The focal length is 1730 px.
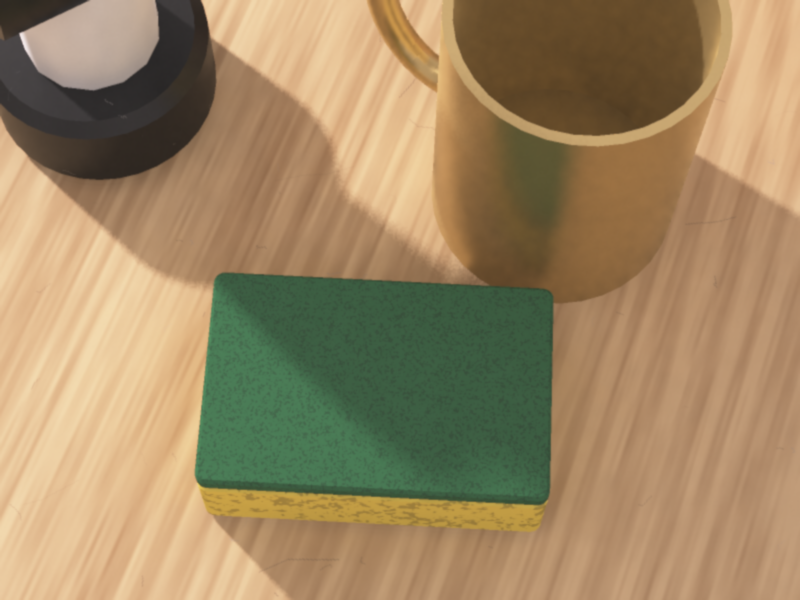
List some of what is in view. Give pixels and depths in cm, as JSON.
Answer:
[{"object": "sponge", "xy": [377, 402], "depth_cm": 49.1}]

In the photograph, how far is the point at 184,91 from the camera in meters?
0.533

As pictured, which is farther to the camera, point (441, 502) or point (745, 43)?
point (745, 43)

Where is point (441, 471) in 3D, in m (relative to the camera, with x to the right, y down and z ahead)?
(0.012, 0.048, 0.483)

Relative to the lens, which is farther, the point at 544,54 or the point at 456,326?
the point at 544,54

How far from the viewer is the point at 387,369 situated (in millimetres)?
495

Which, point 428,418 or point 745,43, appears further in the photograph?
point 745,43

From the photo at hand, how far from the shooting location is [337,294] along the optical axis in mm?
504

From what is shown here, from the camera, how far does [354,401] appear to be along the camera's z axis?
0.491 meters

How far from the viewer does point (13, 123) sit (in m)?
0.537

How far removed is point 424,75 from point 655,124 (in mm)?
113

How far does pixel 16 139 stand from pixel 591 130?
184 millimetres

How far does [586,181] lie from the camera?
0.464 m

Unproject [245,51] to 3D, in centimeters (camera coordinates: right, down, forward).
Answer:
(-5.1, -8.2, 57.5)

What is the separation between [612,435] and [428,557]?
0.067 metres

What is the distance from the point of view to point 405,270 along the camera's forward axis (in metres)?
0.545

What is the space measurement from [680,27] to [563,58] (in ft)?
0.191

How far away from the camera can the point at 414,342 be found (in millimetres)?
498
